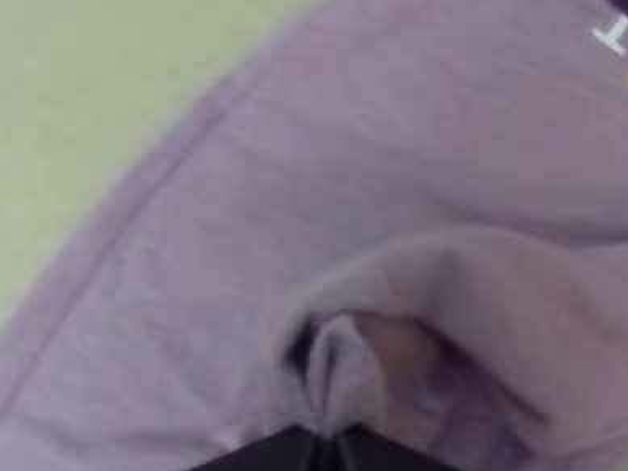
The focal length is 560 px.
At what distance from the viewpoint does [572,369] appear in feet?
0.544

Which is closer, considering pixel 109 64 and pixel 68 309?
pixel 68 309

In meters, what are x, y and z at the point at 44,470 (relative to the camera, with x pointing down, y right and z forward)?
(0.081, -0.097, 0.170)

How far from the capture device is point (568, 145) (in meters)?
0.212

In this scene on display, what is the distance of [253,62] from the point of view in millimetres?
228

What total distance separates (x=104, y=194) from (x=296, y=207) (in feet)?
0.248

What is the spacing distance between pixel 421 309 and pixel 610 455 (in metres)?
0.092

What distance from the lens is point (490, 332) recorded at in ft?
0.529

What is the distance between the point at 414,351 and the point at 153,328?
0.090 metres

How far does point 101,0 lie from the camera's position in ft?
0.812

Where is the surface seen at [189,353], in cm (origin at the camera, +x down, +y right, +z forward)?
(4.0, -4.3, 18.5)

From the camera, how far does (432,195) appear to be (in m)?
0.204

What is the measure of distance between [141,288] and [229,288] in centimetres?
3.2

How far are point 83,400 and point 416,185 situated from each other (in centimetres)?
14.4

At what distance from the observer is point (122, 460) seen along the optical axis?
17.2cm

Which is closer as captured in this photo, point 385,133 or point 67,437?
point 67,437

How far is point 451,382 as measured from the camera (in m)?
0.171

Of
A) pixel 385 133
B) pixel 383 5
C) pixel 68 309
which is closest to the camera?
pixel 68 309

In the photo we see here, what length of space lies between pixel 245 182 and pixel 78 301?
7.6 centimetres

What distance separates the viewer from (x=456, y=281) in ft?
0.521

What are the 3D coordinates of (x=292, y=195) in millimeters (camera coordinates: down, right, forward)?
(-15, -8, 205)

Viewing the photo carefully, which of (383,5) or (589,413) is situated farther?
(383,5)

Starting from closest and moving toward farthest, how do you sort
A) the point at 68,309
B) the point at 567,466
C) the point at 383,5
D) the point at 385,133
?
1. the point at 567,466
2. the point at 68,309
3. the point at 385,133
4. the point at 383,5
